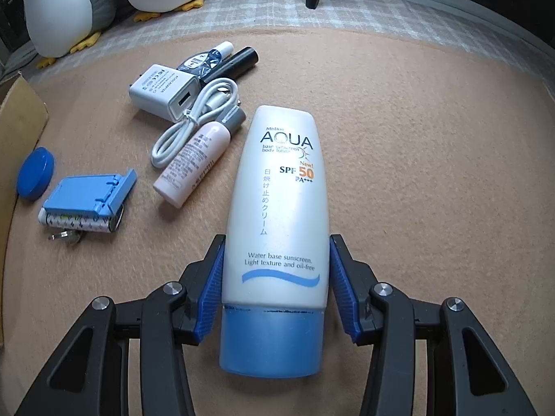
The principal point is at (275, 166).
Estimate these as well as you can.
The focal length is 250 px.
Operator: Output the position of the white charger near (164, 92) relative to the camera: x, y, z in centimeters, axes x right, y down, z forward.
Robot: (-7.8, -5.8, 15.5)
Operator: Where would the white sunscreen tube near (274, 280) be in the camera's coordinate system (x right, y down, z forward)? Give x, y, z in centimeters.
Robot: (-0.1, 3.9, 8.8)
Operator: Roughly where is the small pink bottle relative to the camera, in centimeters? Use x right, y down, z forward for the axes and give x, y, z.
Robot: (-4.8, -0.5, 13.1)
